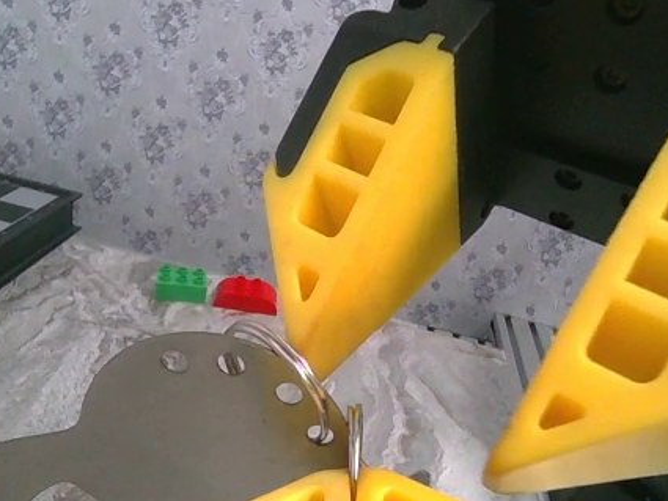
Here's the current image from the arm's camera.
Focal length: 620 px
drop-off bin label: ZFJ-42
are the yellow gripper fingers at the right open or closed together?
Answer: open, with a gap between
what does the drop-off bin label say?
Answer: the drop-off bin label says ZFJ-42.
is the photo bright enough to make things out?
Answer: yes, it's bright enough to see things clearly, though the picture is a little soft and grainy.
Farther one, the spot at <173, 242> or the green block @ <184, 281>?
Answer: spot at <173, 242>
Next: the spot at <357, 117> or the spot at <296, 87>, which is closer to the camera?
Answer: spot at <357, 117>
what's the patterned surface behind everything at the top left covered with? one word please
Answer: wallpaper
